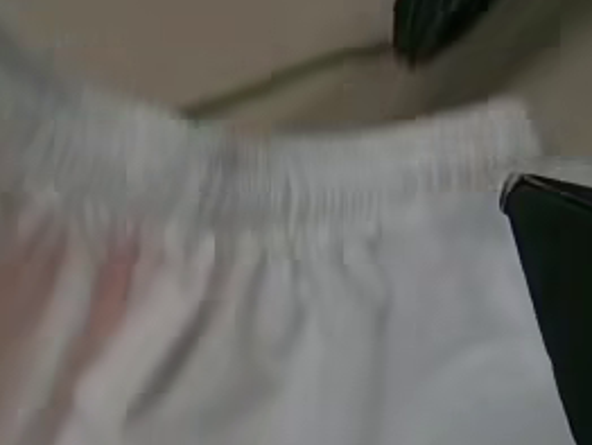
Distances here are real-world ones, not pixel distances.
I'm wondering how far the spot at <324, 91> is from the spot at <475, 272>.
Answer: Just about 11.1 cm.
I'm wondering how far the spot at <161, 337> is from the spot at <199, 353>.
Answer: Just about 1.4 cm.
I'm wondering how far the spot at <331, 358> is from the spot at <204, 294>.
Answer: Just about 4.7 cm.
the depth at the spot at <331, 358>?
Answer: Looks like 27.9 cm.
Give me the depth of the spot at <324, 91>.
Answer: Depth: 37.2 cm.
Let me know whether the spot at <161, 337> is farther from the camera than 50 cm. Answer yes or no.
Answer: No
